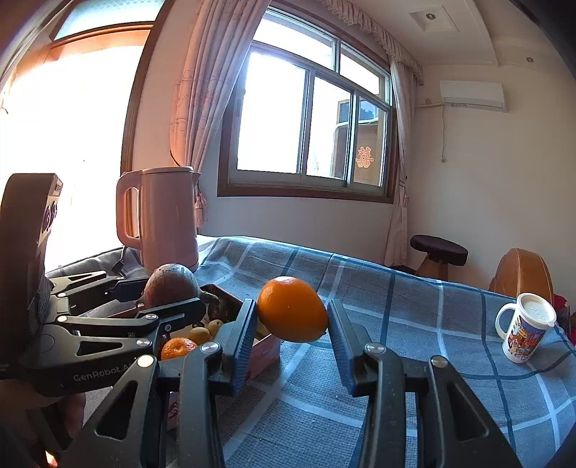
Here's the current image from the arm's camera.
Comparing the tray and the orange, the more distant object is the tray.
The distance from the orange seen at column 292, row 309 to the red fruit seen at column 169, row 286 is 96 mm.
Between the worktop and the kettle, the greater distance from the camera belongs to the kettle.
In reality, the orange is 41 mm wide.
